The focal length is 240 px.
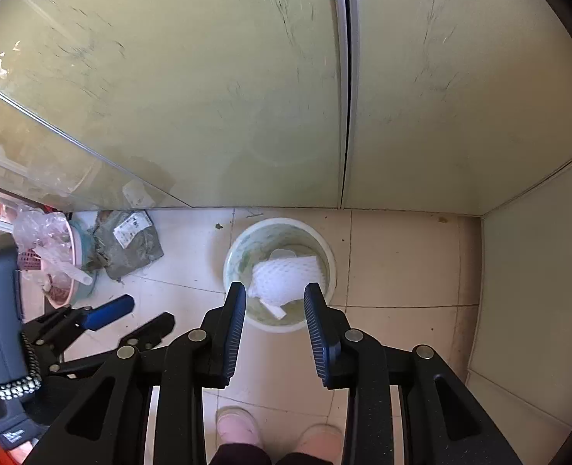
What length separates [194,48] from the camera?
107mm

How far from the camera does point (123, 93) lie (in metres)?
0.14

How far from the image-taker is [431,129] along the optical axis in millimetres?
165

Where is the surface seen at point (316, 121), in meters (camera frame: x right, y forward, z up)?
(0.027, 0.186, 0.094)

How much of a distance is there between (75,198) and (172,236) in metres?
0.33

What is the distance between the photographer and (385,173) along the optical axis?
0.27 meters

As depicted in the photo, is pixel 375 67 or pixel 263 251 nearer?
pixel 375 67

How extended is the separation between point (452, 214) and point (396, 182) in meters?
0.26

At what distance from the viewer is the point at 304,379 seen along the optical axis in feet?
1.57

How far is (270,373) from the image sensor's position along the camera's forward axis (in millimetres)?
497

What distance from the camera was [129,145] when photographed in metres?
0.23

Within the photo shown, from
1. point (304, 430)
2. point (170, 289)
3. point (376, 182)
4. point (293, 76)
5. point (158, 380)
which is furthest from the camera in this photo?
point (170, 289)

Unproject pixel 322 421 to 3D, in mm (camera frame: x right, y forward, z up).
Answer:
(98, 449, -464)

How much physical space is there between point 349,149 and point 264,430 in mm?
661

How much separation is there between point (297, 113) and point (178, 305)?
56.9 cm

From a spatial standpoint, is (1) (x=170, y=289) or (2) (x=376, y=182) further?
(1) (x=170, y=289)

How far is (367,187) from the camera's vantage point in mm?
321

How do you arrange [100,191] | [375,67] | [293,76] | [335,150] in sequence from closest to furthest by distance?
[375,67]
[293,76]
[335,150]
[100,191]

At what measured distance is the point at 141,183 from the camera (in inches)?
14.47

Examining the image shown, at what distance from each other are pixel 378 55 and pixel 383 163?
0.15 meters

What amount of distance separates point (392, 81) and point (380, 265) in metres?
0.40

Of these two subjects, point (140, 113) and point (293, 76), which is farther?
point (140, 113)

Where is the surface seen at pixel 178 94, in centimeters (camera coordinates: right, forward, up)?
(-8.3, 15.1, 10.9)
